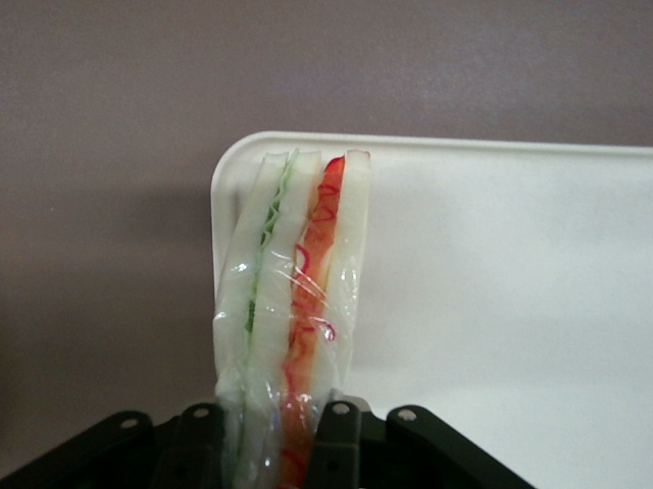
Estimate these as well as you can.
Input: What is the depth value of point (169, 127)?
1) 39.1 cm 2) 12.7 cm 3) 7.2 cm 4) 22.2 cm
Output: 4) 22.2 cm
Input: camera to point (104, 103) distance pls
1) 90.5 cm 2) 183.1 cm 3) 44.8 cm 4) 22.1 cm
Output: 4) 22.1 cm
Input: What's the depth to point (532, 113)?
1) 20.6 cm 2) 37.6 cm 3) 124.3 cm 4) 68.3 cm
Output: 1) 20.6 cm
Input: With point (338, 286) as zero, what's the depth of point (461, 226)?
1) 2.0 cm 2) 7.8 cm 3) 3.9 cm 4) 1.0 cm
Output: 2) 7.8 cm
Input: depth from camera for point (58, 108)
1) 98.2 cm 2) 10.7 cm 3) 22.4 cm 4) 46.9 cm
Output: 3) 22.4 cm
